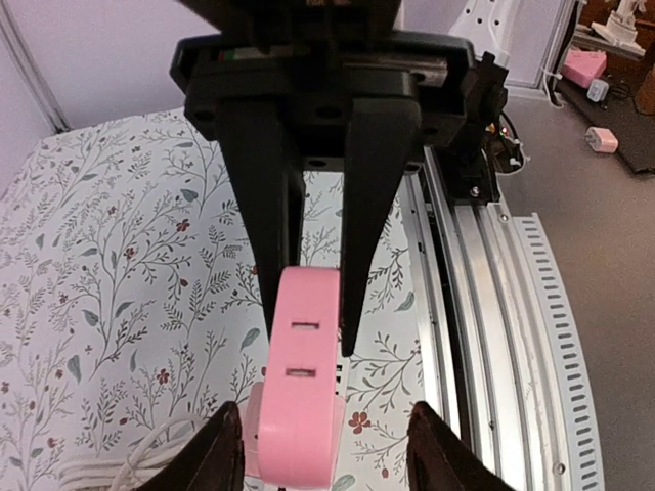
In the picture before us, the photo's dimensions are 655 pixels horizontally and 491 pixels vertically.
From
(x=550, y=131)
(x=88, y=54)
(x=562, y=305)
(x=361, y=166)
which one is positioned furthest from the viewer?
(x=88, y=54)

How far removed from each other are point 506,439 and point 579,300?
173 millimetres

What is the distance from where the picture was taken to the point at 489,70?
0.30 meters

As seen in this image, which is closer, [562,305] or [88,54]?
[562,305]

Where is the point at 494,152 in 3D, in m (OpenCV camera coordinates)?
(0.235, -0.121, 0.434)

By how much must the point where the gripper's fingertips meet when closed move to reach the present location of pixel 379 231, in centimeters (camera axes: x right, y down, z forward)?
(1.6, -5.5, 0.8)

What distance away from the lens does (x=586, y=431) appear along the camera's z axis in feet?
0.75

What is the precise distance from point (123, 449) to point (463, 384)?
1.053 ft

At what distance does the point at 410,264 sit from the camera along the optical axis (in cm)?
34.9

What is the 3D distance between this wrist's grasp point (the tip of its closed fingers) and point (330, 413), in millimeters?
26

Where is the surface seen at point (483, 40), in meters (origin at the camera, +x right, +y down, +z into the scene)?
(0.164, -0.206, 0.294)

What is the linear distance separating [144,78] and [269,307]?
0.65 metres

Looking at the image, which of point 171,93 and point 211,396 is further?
point 171,93

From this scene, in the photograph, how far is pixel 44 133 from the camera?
0.57 metres

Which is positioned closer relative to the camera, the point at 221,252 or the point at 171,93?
the point at 221,252

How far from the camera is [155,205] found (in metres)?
0.42

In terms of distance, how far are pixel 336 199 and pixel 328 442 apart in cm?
34.7

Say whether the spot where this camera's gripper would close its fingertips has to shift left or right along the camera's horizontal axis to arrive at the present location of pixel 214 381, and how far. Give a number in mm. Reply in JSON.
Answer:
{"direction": "left", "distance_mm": 99}

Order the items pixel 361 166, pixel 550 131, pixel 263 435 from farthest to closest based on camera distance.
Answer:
pixel 550 131 → pixel 361 166 → pixel 263 435

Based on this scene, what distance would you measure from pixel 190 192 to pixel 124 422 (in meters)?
0.28

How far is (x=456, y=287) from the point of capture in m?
0.33

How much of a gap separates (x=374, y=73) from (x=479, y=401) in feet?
0.93

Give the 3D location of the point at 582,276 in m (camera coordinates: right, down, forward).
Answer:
(0.293, 0.041, 0.320)

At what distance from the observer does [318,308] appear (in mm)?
88

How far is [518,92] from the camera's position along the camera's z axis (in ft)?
1.75

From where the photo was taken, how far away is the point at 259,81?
3.67 inches

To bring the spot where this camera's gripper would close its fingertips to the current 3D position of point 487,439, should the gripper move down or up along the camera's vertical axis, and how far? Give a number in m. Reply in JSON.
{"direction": "down", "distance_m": 0.116}
